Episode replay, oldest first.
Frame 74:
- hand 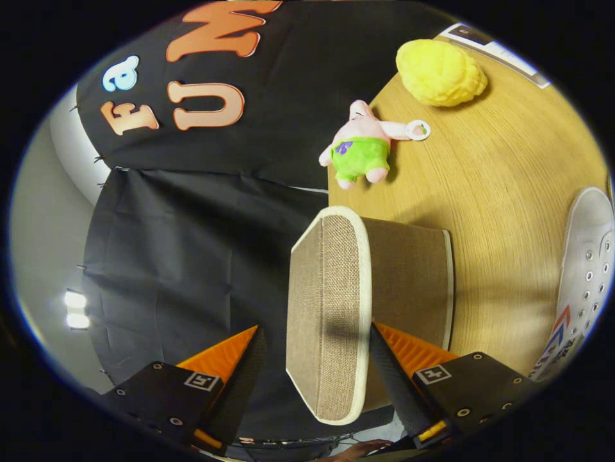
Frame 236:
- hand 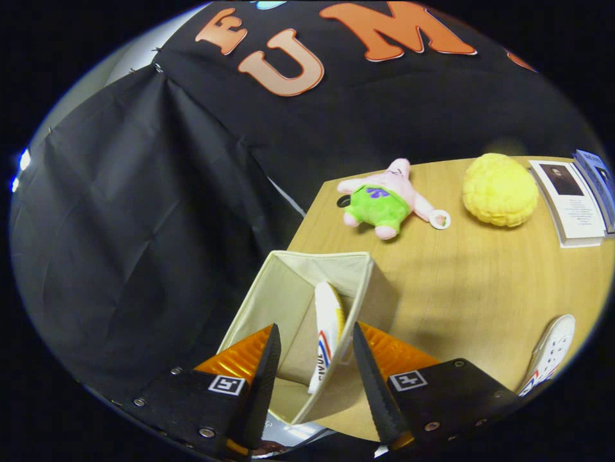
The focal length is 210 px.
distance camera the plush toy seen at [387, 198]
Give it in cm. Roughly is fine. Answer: 41 cm
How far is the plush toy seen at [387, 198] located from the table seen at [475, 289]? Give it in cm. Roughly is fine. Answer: 27 cm
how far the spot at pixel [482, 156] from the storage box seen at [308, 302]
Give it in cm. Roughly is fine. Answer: 55 cm
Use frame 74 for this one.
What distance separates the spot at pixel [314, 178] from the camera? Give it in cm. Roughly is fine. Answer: 112 cm
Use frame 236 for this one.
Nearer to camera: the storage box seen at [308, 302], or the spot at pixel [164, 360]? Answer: The storage box seen at [308, 302]
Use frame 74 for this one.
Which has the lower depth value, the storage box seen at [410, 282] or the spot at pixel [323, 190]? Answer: The storage box seen at [410, 282]
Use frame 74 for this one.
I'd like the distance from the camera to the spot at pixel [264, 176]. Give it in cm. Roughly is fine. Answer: 110 cm
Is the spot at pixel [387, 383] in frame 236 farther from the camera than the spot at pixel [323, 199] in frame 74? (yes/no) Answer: No
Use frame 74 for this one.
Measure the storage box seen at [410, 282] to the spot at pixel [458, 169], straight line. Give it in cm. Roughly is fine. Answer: 22 cm
